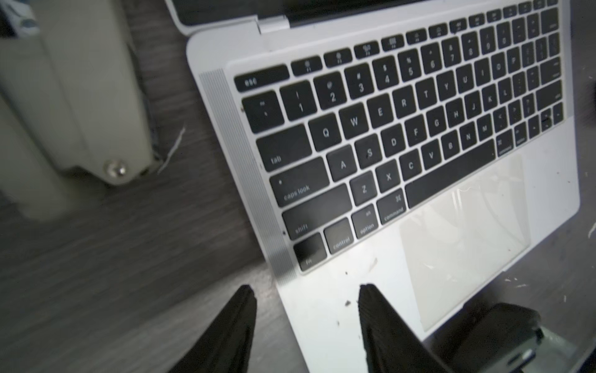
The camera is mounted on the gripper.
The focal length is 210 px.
The off-center distance of the laptop near x=322, y=323 from the gripper centerline is 1.1 cm right.
To be level with the laptop near x=322, y=323, the gripper must still advance 1.2 cm.
In the end effector frame, the vertical misalignment between the approach axis and the laptop near x=322, y=323 is 3.9 cm down.
